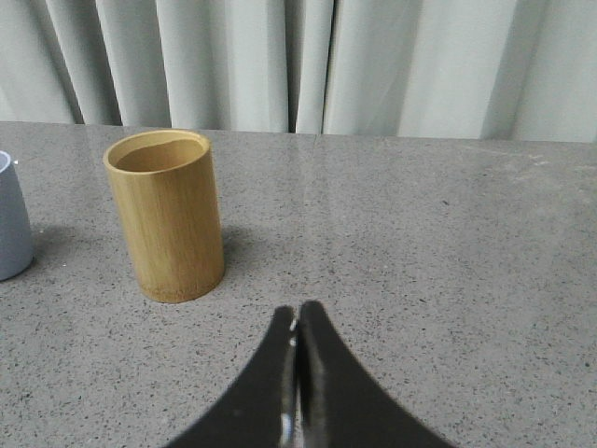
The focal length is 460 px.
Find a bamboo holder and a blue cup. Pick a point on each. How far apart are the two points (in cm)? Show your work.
Bamboo holder: at (152, 163), depth ~ 40.0 cm
Blue cup: at (15, 229), depth ~ 41.1 cm
Gap across the image ~ 13.7 cm
Depth gap = 41.1 - 40.0 = 1.1 cm
Total distance = sqrt(gap across the image**2 + depth gap**2) = sqrt(13.7**2 + 1.1**2) = 13.7 cm
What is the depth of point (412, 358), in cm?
34.8
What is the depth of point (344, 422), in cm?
6.5
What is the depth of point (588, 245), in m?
0.463
